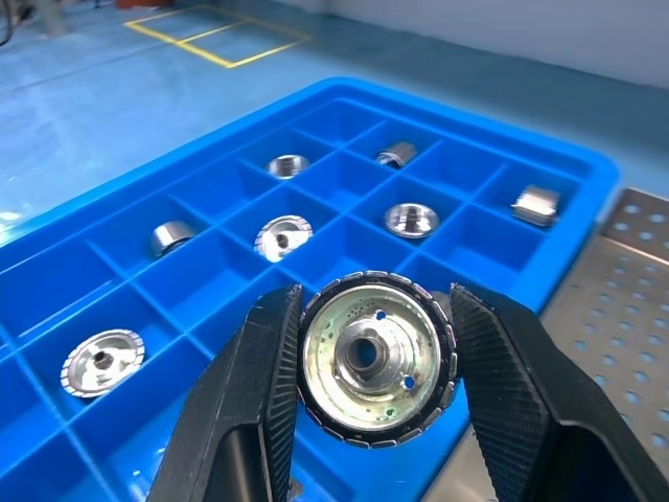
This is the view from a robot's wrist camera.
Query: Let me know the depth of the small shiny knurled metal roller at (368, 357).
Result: ~0.086m
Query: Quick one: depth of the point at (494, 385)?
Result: ~0.072m
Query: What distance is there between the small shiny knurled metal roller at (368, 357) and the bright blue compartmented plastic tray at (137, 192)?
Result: ~0.210m
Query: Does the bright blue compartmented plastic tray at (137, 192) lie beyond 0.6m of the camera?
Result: No
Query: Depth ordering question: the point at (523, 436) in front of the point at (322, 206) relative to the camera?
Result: Yes
